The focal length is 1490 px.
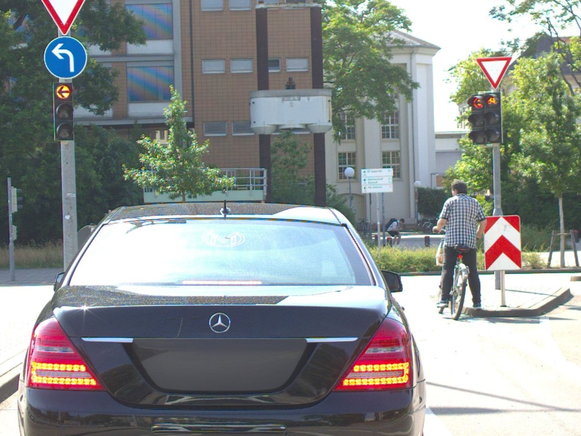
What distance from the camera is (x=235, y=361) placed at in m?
6.03

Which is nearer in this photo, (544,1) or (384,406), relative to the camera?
(384,406)

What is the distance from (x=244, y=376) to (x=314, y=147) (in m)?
68.9

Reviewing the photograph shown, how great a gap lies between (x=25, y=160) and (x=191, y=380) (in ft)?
181

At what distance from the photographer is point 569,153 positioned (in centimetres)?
4627

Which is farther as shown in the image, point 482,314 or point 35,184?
point 35,184

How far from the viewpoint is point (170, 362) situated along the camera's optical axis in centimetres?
603

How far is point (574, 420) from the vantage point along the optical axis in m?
10.8

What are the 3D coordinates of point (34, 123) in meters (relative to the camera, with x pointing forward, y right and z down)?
(59.93, -10.32, -3.79)

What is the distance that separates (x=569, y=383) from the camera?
515 inches

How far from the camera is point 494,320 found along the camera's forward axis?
784 inches

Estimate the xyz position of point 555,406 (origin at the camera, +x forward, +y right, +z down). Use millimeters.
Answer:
(11510, 2046, 1444)

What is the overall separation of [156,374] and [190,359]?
0.15 meters

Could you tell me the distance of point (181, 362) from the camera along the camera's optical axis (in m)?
6.03

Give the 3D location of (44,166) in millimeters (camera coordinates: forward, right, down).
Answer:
(59678, -9889, -2081)

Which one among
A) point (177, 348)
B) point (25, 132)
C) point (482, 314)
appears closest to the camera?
point (177, 348)

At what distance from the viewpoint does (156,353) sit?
19.7 feet

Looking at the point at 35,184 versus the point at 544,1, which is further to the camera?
the point at 544,1

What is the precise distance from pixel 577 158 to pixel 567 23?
115ft

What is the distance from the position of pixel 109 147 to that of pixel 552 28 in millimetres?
25701

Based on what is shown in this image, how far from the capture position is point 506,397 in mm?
12002

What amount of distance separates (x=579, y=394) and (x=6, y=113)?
49.6m

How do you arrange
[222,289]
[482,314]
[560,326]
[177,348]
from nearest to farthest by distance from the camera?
[177,348]
[222,289]
[560,326]
[482,314]
